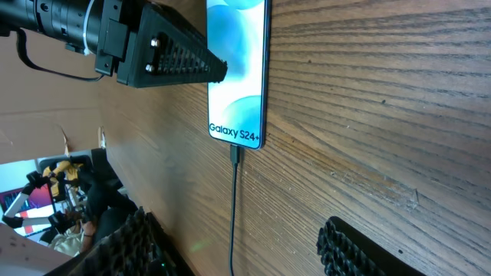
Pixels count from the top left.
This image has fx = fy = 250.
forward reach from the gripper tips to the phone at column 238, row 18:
20 centimeters
